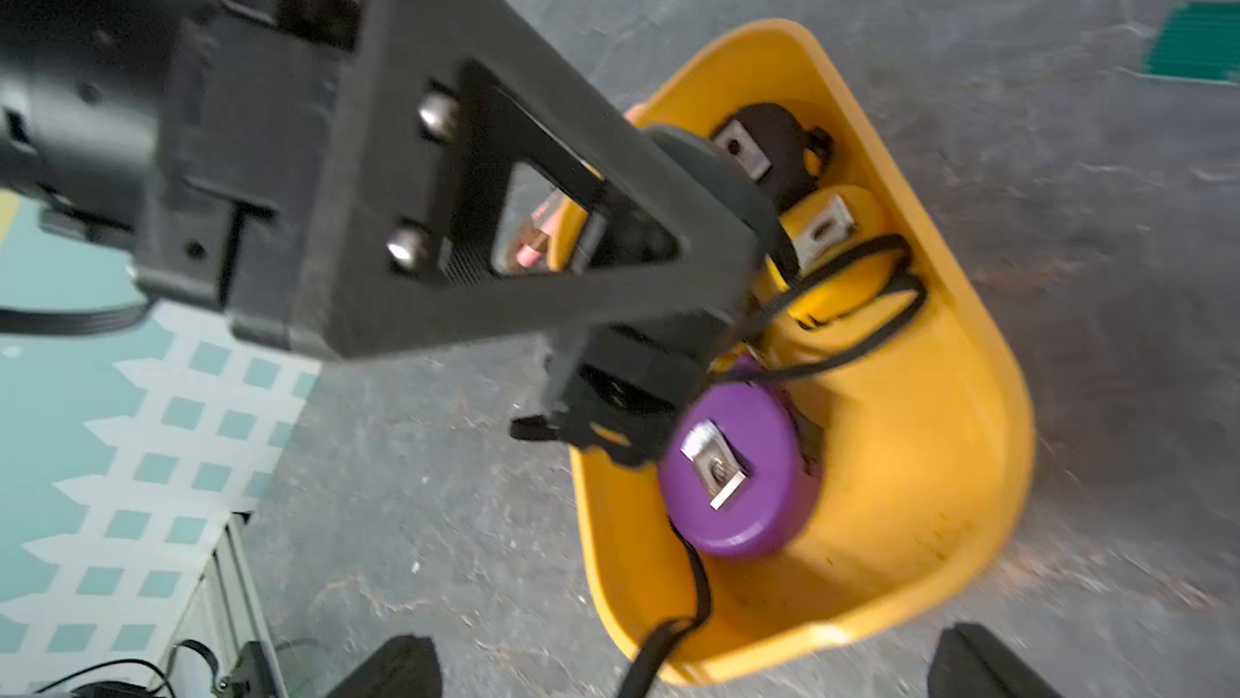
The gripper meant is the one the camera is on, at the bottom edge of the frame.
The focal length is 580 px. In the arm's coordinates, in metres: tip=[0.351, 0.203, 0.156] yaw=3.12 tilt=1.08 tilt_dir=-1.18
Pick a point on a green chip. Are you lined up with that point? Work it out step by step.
Green chip: at (1208, 38)
Spot straight below the gripper: (937, 676)
Offset right in the picture ≈ 0.134 m
Offset up in the picture ≈ 0.194 m
Picture right, in the arm's axes = (cos(yaw), sin(yaw)) = (cos(3.12), sin(3.12)) = (-1.000, 0.022)
Picture up, in the arm's axes = (-sin(yaw), cos(yaw)) = (-0.022, -1.000)
Move = offset right × picture right + offset up × picture up = 0.134 × (-1.000, 0.022) + 0.194 × (-0.022, -1.000) = (-0.138, -0.191) m
New position = tip + move = (0.351, 0.203) + (-0.138, -0.191) = (0.213, 0.012) m
Length of the move = √((-0.138)² + (-0.191)²) = 0.236 m
Lined up (within 0.02 m)? 0.236 ≥ 0.02, so no
